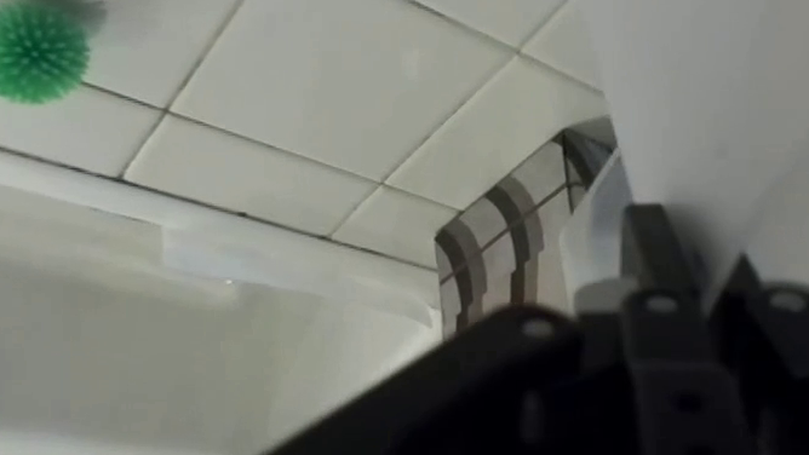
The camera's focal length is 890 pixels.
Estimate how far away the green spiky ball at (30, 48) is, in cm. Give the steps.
Actual size ≈ 3.7 cm
Opposite edges: (30, 1), (30, 103)
Size in pixels = 103 - 1 = 102 px
Depth = focal length * actual size / size in pixels = 890 * 3.7 / 102 = 32.3 cm
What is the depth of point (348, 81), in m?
0.388
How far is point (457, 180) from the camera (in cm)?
45.5
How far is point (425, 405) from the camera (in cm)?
10.3
